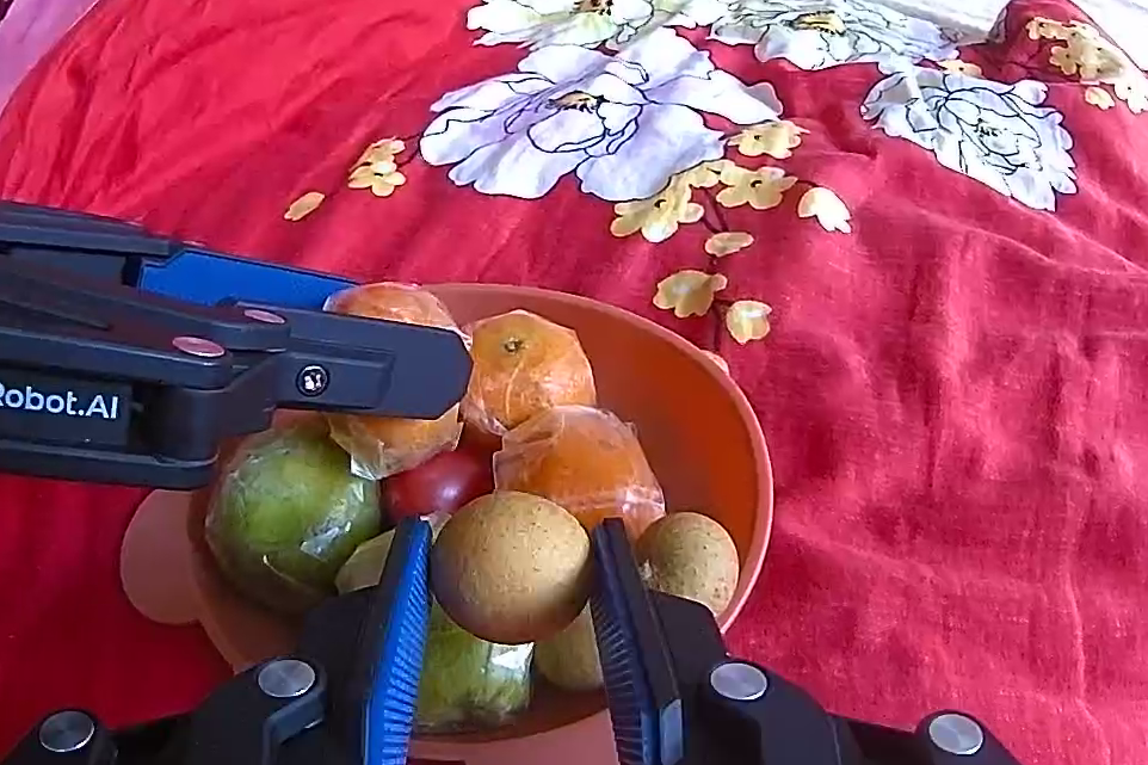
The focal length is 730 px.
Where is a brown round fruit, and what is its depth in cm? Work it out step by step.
Location: (514, 555)
Edges: (505, 642), (514, 494)
Apparent span = √((514 − 505)² + (642 − 494)²) = 148 px
True span ≈ 2.4 cm
Distance = focal length × true span ÷ apparent span = 730 × 2.4 ÷ 148 = 11.8 cm
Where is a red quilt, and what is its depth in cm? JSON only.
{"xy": [1104, 383], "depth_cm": 16.1}
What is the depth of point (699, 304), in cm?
21.6
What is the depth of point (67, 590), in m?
0.182
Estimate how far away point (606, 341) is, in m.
0.201
